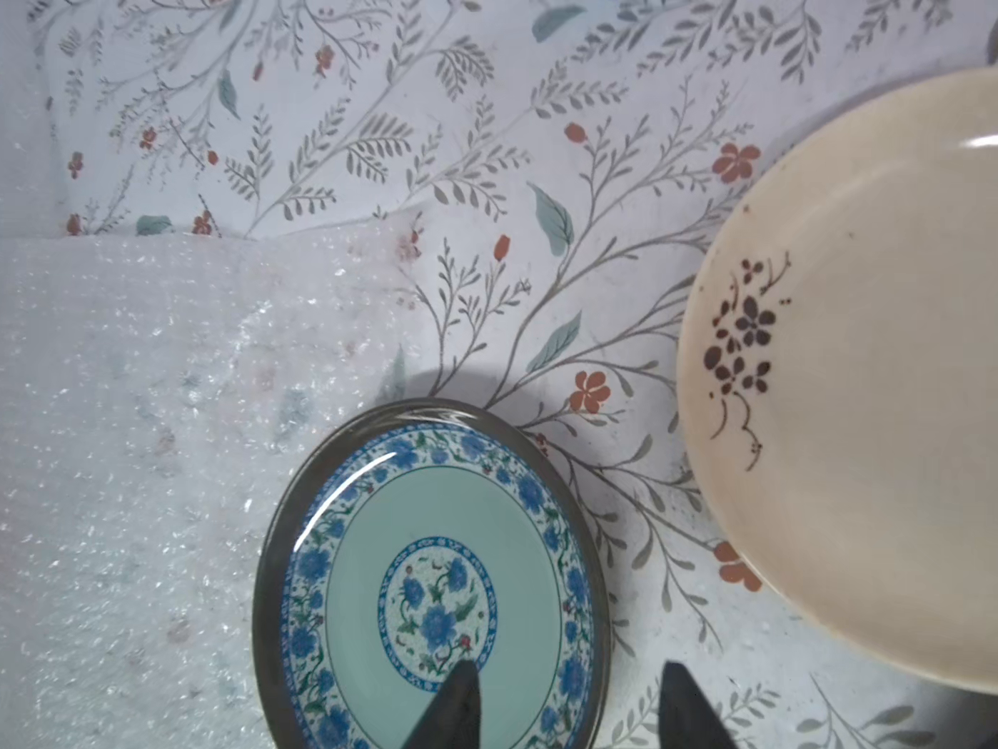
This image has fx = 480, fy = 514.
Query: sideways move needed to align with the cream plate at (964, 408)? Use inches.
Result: It's 4.5 inches right.
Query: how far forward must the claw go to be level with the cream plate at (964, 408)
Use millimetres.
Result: 64 millimetres in the pointing direction.
